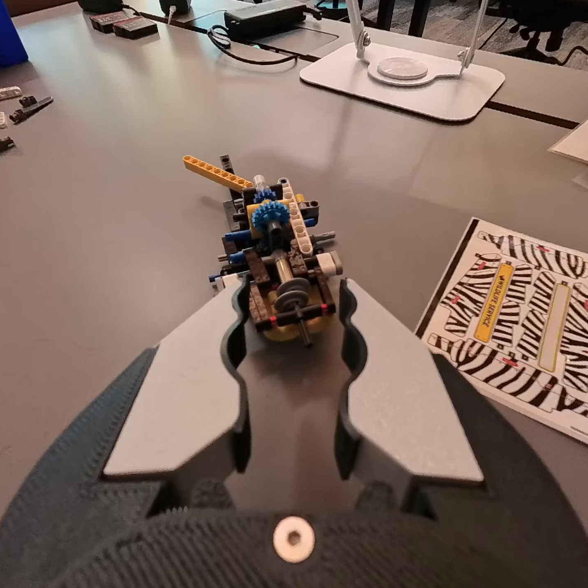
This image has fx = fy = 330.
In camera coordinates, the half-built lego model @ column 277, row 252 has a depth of 19 centimeters.
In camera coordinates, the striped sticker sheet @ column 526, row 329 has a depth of 20 centimeters.
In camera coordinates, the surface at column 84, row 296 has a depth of 22 centimeters.
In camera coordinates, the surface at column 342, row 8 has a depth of 284 centimeters.
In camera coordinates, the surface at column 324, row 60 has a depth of 47 centimeters.
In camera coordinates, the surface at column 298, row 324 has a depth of 17 centimeters.
